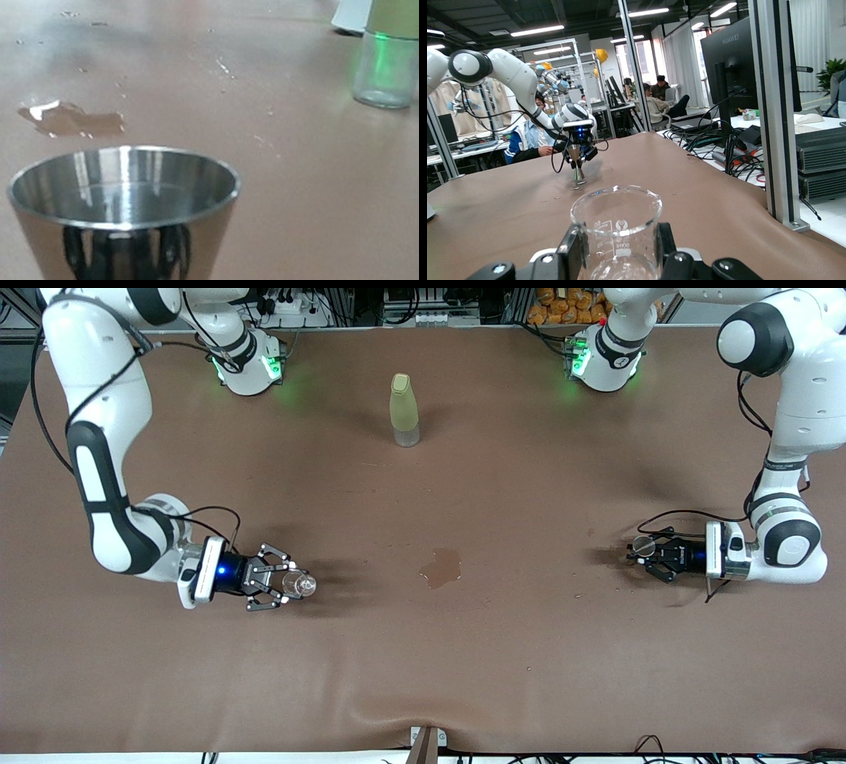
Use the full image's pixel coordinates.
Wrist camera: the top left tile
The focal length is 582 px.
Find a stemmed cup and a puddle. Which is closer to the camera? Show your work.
Stemmed cup: pixel (123, 255), depth: about 10.8 cm
Puddle: pixel (69, 117), depth: about 58.8 cm
Compare the depths: 10.8 < 58.8
Answer: stemmed cup
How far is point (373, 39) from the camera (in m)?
0.696
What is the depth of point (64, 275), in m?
0.114
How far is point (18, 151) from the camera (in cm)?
49.8
